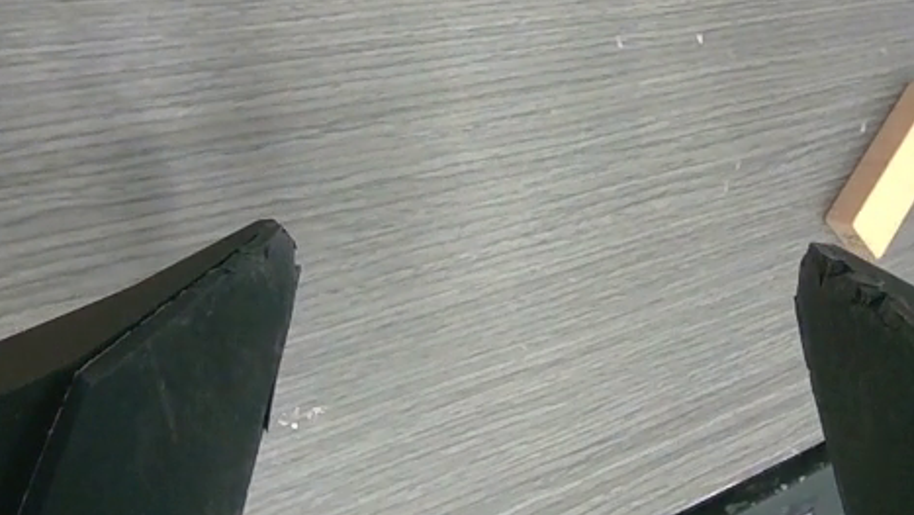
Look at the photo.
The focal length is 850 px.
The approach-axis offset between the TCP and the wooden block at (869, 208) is 4.5 inches.
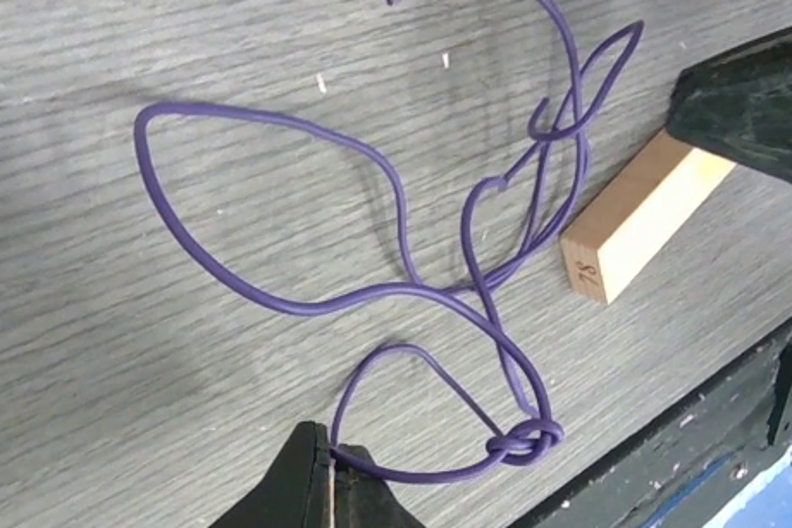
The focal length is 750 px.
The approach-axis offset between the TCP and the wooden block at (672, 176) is 4.0 inches.
